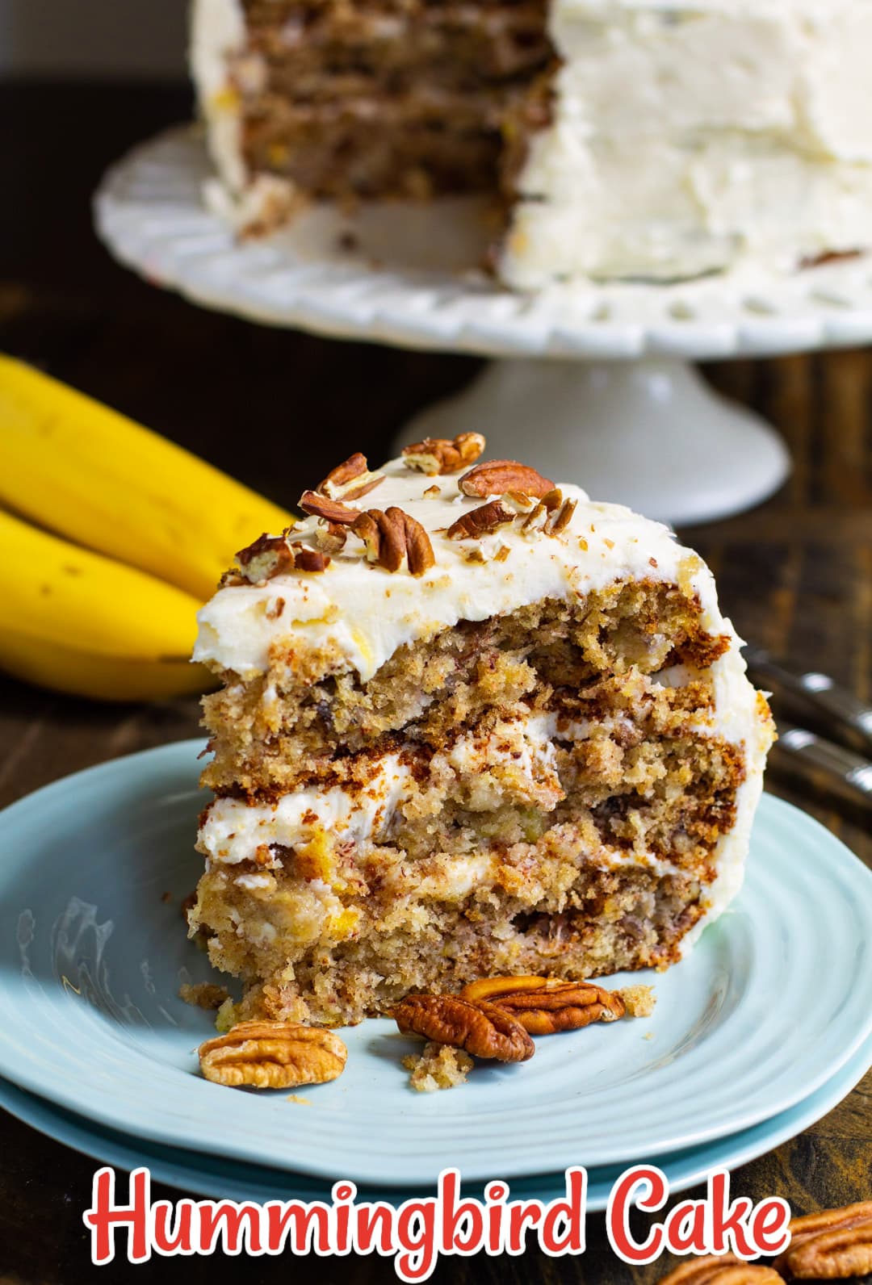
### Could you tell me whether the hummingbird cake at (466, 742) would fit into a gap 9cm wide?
no

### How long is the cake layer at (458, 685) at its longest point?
about 10.6cm

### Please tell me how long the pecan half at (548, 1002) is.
about 3.3cm

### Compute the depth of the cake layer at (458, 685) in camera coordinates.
about 49.0cm

